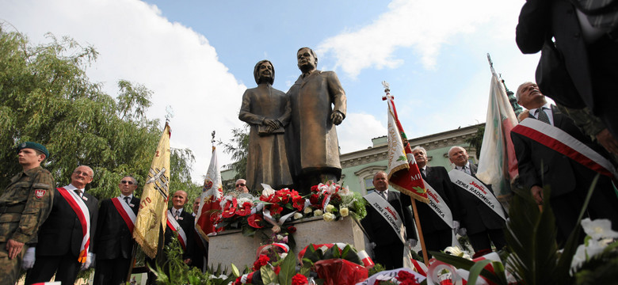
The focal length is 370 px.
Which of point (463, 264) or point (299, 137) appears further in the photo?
point (299, 137)

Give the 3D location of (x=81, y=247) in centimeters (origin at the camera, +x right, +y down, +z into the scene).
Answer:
(-269, 124, 441)

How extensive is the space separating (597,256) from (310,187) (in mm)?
3943

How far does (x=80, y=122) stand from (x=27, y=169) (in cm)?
876

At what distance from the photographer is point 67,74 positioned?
520 inches

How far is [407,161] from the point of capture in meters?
4.68

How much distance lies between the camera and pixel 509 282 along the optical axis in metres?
1.10

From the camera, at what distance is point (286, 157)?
15.4ft

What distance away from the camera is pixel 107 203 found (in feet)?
17.1

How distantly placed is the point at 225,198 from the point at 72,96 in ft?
39.3

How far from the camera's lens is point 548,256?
2.80 ft

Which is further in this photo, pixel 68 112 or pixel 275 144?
pixel 68 112

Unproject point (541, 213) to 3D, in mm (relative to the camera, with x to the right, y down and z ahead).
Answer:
(503, 153, 806)

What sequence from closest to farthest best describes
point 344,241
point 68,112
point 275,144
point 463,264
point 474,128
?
point 463,264 < point 344,241 < point 275,144 < point 68,112 < point 474,128

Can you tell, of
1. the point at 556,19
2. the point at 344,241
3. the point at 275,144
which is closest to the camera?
the point at 556,19

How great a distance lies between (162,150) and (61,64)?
9.57 metres

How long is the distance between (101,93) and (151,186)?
10.2m

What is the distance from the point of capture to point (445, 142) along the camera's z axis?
953 inches

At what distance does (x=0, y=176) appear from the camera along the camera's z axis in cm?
1041

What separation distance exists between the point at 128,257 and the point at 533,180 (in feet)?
15.5

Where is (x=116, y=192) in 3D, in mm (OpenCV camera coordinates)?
(-5719, 1498, 11094)

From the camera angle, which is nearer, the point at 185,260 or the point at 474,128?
the point at 185,260

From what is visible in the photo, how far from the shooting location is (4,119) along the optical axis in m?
10.8
